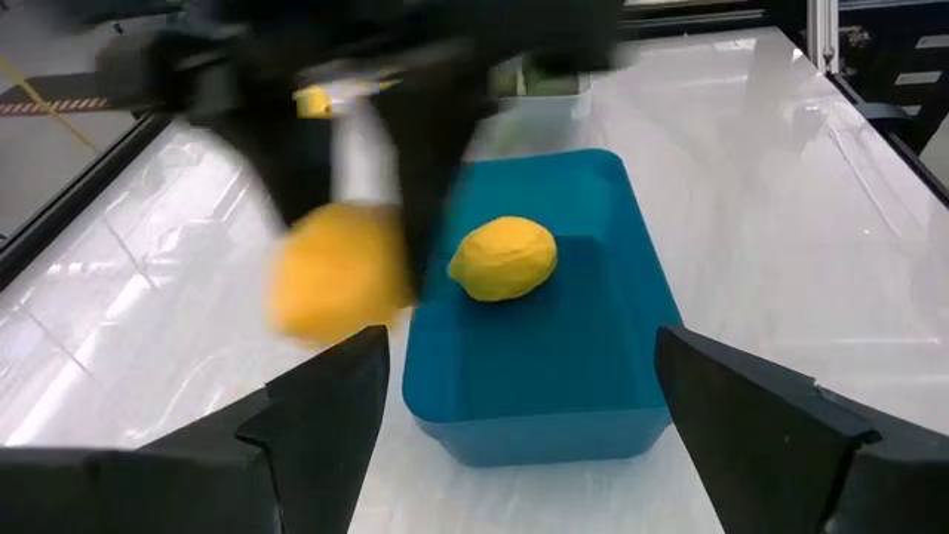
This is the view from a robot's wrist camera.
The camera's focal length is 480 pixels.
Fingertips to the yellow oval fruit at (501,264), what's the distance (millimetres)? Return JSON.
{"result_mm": 180}
